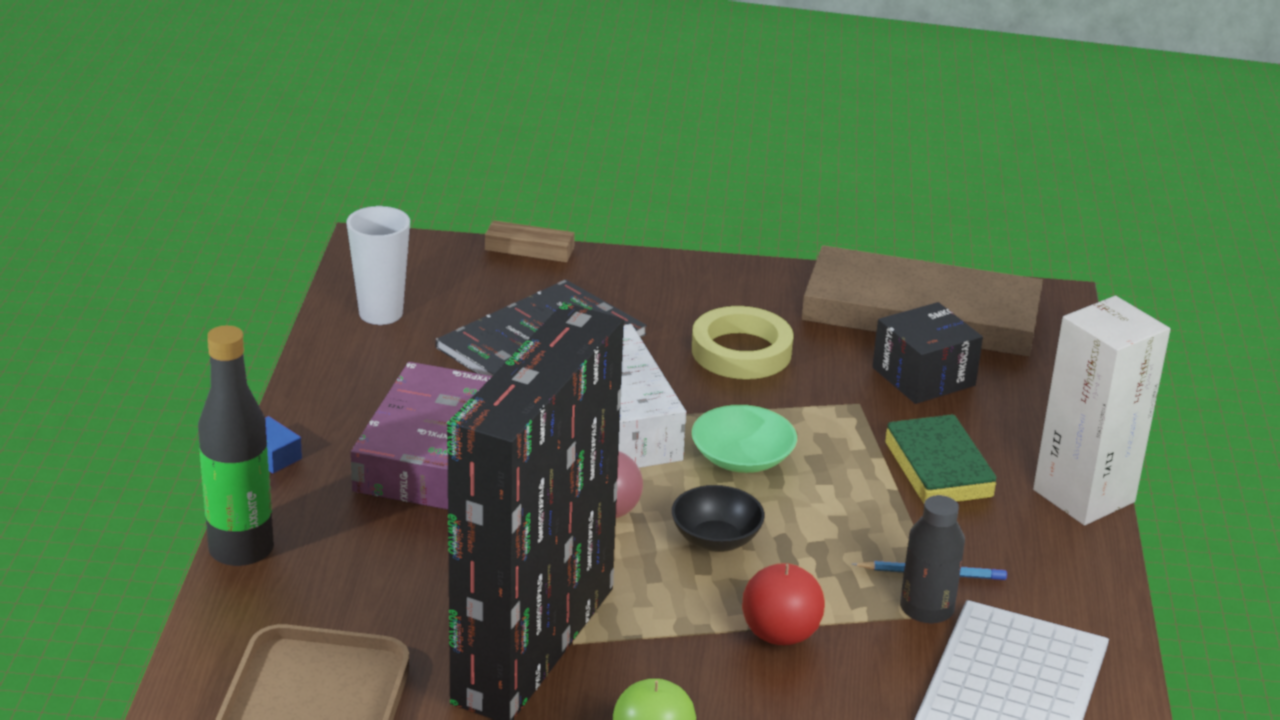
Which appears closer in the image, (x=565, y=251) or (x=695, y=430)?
(x=695, y=430)

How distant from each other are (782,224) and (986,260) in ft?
1.251

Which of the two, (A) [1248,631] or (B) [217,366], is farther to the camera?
(A) [1248,631]

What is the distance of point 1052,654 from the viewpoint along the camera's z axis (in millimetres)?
1889

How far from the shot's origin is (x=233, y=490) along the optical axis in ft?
6.325

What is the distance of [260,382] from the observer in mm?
3493

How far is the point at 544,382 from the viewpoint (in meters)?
1.720

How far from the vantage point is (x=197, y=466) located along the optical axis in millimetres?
3292

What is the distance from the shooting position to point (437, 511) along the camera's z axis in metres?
2.056

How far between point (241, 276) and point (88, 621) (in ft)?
3.094

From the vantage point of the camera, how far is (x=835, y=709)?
1.843 m

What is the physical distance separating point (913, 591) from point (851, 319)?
497 millimetres

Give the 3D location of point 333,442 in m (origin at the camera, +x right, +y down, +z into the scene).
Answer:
(-0.305, 0.082, 2.144)

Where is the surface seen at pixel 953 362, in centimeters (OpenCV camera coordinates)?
(32.6, 0.3, 224.1)

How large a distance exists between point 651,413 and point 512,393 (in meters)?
0.412

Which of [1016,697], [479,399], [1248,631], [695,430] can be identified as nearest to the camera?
[479,399]

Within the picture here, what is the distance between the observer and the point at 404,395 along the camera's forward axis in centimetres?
213.1

